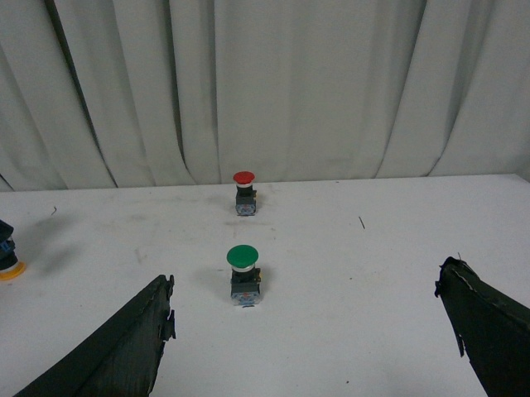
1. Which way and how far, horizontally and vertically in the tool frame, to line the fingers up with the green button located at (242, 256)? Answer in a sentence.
It's 3.7 cm left and 18.4 cm down in the gripper's frame.
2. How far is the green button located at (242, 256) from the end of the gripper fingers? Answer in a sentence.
The fingertips are 29.9 cm from the green button located at (242, 256).
